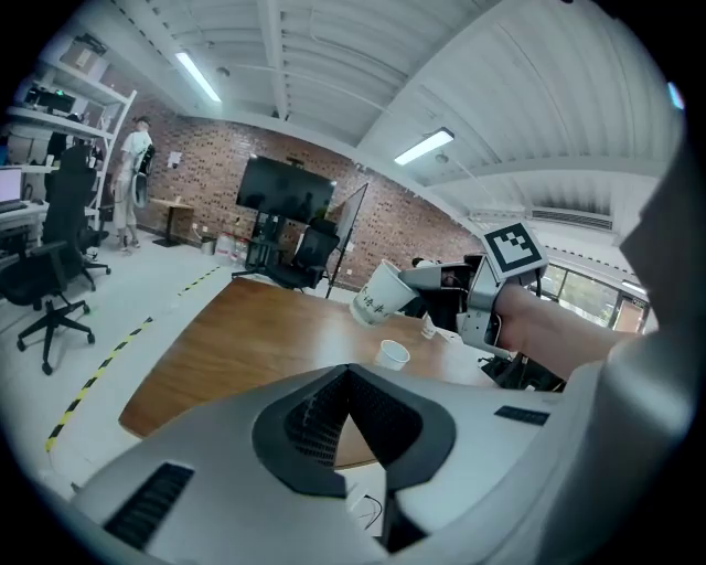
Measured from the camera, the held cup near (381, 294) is 209 mm away.
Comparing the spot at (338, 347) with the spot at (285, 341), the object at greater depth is the spot at (338, 347).
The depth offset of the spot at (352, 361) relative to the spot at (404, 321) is -407 mm.
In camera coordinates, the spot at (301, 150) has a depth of 2502 mm.
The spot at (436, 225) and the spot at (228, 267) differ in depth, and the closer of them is the spot at (228, 267).
